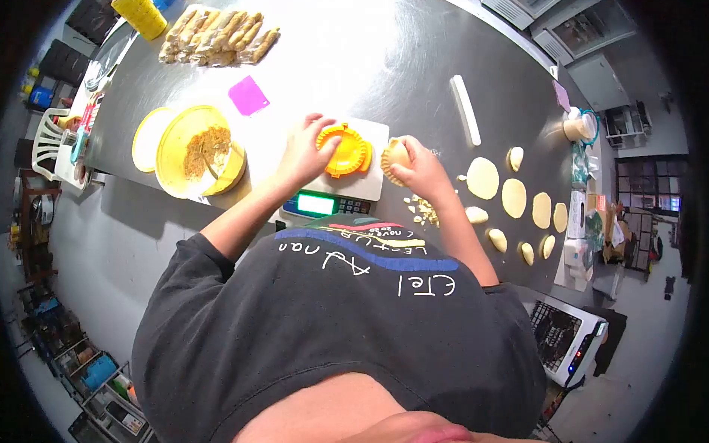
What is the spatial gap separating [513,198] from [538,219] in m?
0.17

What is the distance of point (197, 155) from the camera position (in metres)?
0.44

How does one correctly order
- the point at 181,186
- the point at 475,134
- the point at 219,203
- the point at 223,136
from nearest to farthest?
the point at 181,186
the point at 223,136
the point at 219,203
the point at 475,134

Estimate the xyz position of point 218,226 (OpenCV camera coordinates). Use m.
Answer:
(-0.199, 0.006, 0.297)

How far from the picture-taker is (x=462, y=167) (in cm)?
57.6

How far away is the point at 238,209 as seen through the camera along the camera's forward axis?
0.30 meters

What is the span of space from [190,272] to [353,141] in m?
0.37

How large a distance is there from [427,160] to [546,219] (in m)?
0.69

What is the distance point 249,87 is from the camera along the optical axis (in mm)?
466

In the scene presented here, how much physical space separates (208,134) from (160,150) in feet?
0.43

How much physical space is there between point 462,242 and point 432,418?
283 millimetres

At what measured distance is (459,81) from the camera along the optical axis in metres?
0.55

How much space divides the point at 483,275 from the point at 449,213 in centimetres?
12.2

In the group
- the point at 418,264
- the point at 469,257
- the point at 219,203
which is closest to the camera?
the point at 418,264

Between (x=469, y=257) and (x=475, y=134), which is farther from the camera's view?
(x=475, y=134)

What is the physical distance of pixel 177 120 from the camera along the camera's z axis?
337 mm

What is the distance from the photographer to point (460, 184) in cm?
57.9

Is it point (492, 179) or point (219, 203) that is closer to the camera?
point (219, 203)

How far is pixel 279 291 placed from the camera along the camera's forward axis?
162 mm

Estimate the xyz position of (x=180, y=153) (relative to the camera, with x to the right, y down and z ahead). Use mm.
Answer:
(-406, -163, 408)

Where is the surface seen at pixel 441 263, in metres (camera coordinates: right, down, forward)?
(0.088, 0.043, 0.219)

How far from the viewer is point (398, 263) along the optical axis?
224mm
